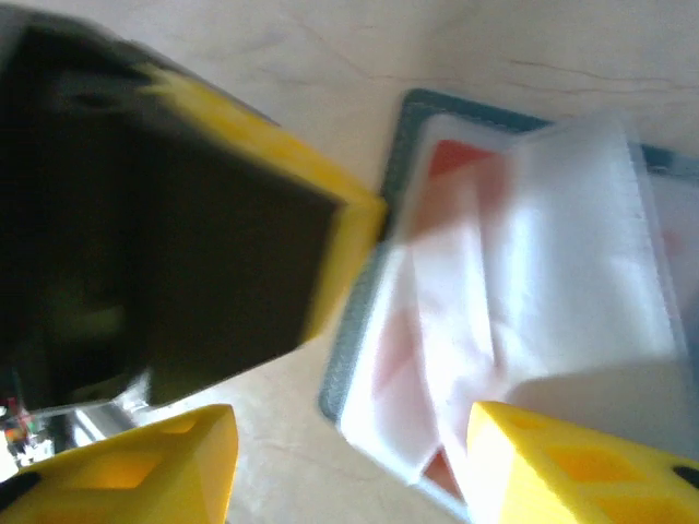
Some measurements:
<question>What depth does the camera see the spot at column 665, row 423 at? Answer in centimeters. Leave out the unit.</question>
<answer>9</answer>
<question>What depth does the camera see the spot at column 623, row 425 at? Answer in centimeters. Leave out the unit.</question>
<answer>9</answer>
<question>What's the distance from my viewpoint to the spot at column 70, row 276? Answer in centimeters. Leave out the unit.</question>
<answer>7</answer>
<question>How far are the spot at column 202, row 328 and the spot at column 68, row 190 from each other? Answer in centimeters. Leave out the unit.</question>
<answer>3</answer>
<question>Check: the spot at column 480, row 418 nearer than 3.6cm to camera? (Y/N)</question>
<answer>N</answer>
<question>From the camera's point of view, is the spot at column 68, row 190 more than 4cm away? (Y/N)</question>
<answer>Y</answer>
